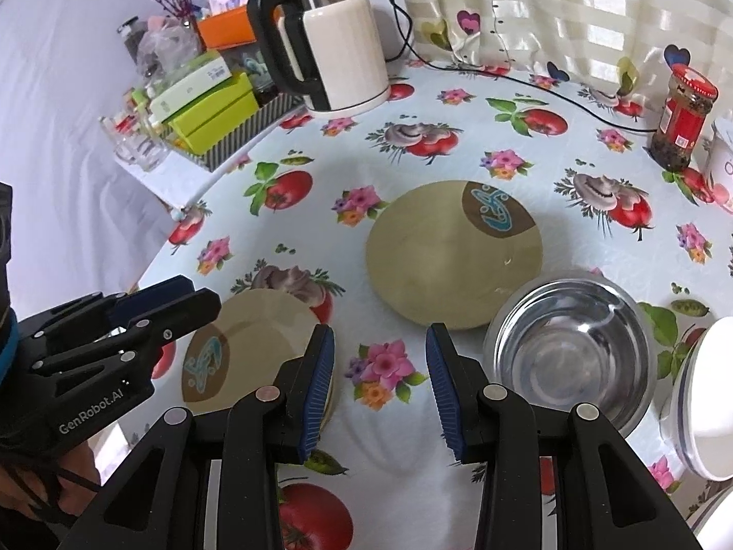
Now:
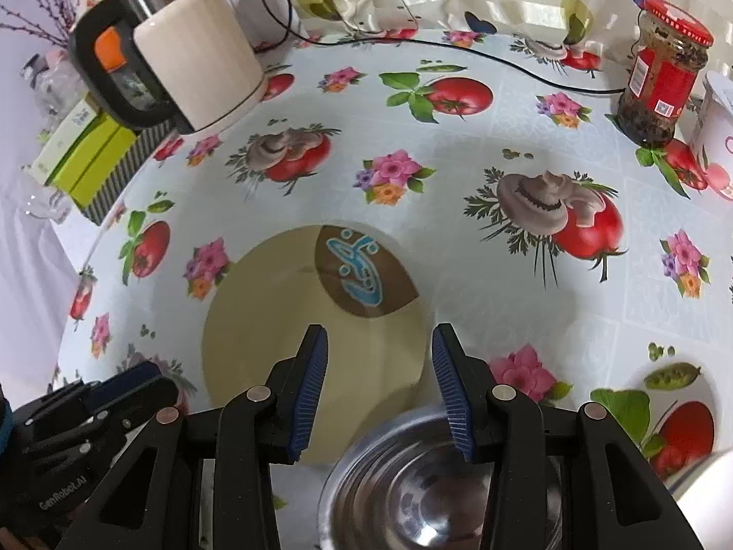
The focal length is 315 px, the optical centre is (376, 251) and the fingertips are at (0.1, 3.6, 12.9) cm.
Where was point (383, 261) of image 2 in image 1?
[512, 205]
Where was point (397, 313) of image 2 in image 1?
[522, 234]
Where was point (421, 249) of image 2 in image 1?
[530, 206]
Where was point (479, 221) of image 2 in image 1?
[563, 197]
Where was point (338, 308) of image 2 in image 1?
[480, 232]
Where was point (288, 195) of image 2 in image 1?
[429, 165]
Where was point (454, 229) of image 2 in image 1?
[549, 198]
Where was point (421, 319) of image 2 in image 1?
[539, 236]
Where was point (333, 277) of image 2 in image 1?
[476, 213]
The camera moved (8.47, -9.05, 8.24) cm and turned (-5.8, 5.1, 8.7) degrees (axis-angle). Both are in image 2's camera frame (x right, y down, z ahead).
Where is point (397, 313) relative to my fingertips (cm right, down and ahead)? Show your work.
Same point in image 1: (522, 234)
Lens distortion: small
Corrected for the turn = (522, 234) rotated by (5.8, -5.1, -8.7) degrees = (485, 184)
Disparity in y = 184 - 313 = -129 px
Pixels from centre = 184 - 251 = -67 px
Depth = (focal length × move down - pixels from centre × move ahead) / disparity = (315 × (-9.05) - (-67) × 8.24) / (-129) = (-2850.75 - (-552.08)) / (-129) = -2298.67 / (-129) = 17.8 cm
Right of the camera = (x - centre x) × depth / focal length = (397 - 376) × 17.8 / 315 = 1.2 cm
Down from the camera = (y - centre y) × depth / focal length = (313 - 251) × 17.8 / 315 = 3.5 cm
Offset = (right, down, depth) - fingertips = (1.2, 3.5, 17.8) - (0.1, 3.6, 12.9) = (1.1, -0.1, 4.9) cm
Between the fingers? no
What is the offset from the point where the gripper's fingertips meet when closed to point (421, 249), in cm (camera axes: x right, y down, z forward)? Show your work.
Same point in image 1: (530, 206)
Lens distortion: too large to triangulate
Depth by eye ≈ 20.4 cm
Right of the camera = (x - centre x) × depth / focal length = (421 - 376) × 20.4 / 315 = 2.9 cm
Down from the camera = (y - centre y) × depth / focal length = (249 - 251) × 20.4 / 315 = -0.1 cm
Offset = (right, down, depth) - fingertips = (2.9, -0.1, 20.4) - (0.1, 3.6, 12.9) = (2.8, -3.7, 7.5) cm
Between the fingers? no
